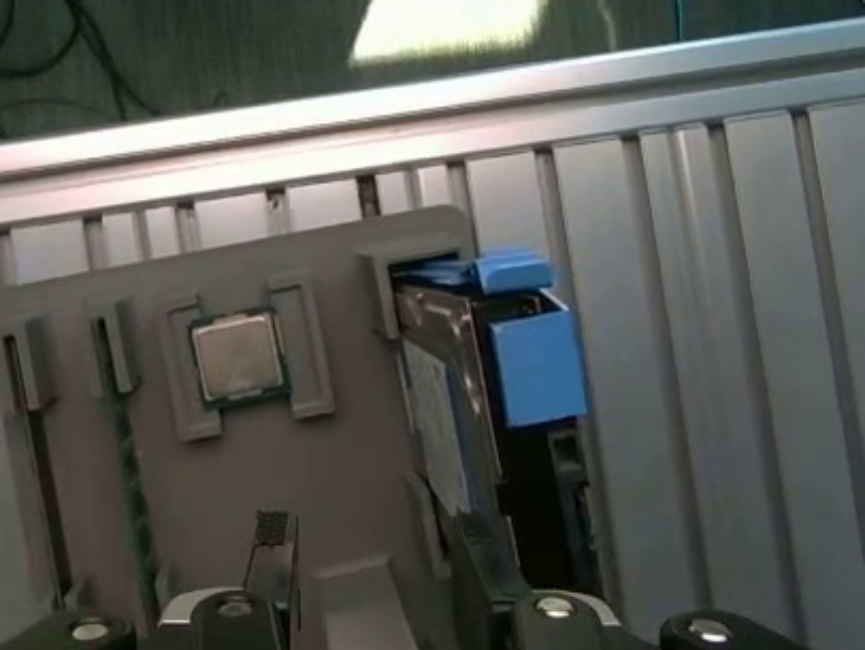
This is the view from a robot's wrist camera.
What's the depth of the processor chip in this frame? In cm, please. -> 34.5 centimetres
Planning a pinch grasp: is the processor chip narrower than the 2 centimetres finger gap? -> no
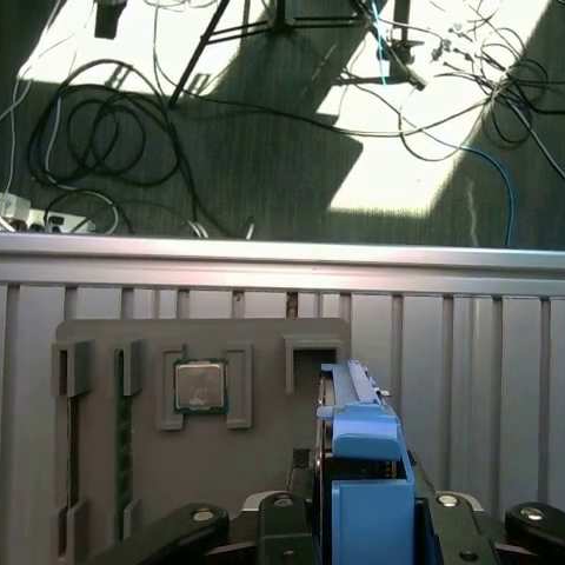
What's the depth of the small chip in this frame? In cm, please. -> 32.1 centimetres
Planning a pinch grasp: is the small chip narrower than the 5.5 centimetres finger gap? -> yes
